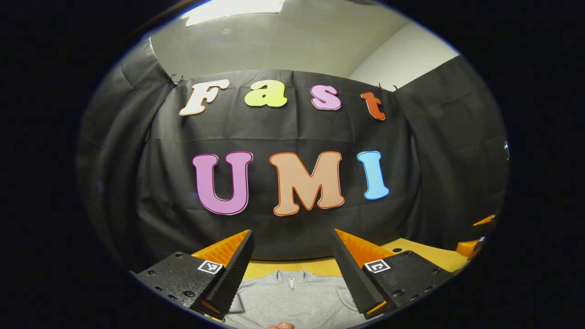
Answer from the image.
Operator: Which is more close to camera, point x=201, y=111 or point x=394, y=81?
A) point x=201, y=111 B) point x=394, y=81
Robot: A)
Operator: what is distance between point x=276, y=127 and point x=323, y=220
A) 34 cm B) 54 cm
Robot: B)
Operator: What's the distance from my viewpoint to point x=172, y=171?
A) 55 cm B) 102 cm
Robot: A)
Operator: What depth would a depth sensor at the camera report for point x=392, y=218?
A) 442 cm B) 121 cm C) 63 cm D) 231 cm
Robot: C)
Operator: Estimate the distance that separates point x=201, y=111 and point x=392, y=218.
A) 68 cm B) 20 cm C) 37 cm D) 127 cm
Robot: D)
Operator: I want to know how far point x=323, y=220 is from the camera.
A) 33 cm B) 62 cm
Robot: B)
